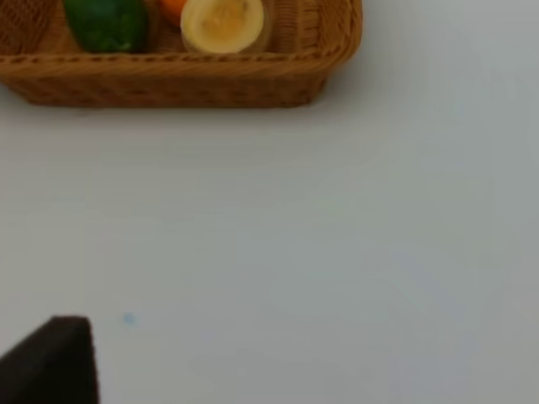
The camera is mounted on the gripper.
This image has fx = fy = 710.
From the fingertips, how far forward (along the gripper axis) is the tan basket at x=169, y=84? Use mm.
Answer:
I'd say 386 millimetres.
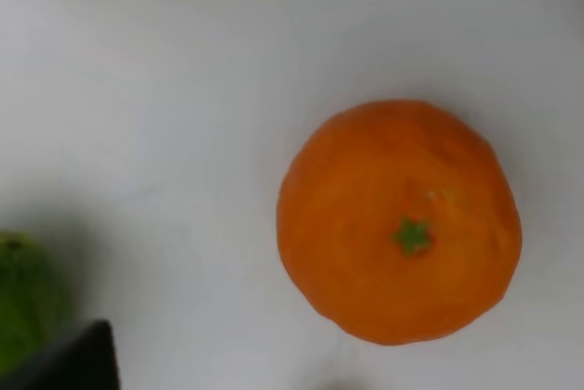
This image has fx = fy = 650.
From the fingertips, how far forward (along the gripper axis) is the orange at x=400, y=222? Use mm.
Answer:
I'd say 67 millimetres.
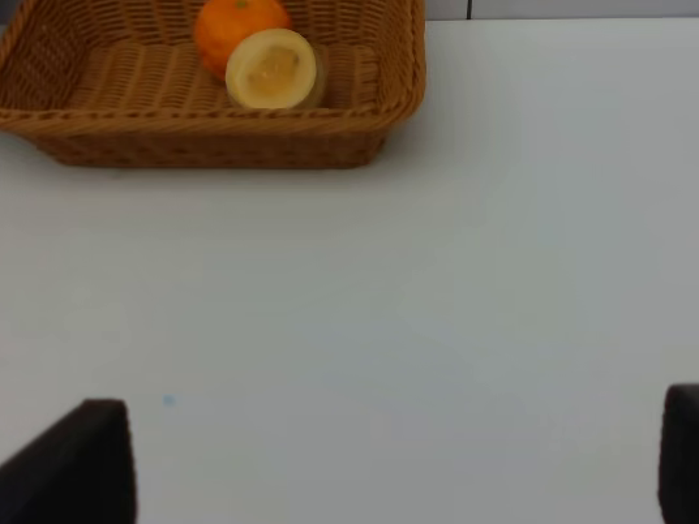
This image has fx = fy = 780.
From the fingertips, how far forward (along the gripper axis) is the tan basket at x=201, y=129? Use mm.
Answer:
I'd say 361 millimetres.
